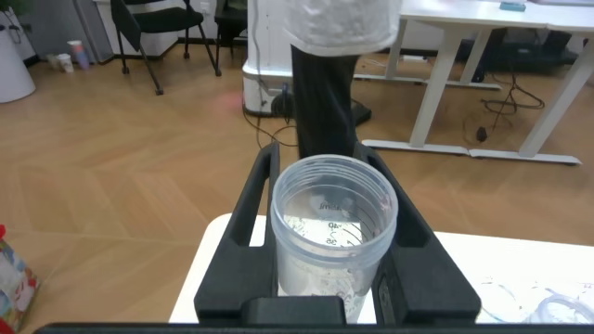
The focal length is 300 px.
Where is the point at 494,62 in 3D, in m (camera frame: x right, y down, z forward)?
(1.774, -0.908, 2.604)

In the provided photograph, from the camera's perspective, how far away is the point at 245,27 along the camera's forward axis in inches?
98.38

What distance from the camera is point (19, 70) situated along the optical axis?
200.3 cm

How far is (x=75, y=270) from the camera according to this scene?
1075mm

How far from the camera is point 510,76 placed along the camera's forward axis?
2.58 m

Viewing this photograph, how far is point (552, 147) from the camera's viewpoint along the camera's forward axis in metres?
1.75

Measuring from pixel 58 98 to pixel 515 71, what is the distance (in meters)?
3.68

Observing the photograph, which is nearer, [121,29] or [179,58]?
[121,29]

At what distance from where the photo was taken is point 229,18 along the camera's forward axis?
219.4 centimetres

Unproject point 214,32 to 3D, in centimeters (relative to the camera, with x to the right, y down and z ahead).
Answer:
(-74.6, -129.0, 289.0)

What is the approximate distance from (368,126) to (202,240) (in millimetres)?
1681

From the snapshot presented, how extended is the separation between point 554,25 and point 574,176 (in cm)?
85.7

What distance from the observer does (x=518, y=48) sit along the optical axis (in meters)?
2.57

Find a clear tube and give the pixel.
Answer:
(331, 223)

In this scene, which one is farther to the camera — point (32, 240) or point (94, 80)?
point (94, 80)

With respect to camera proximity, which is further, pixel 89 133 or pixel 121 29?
pixel 121 29

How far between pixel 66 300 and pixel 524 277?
1252 millimetres

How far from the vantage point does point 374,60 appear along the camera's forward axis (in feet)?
9.24
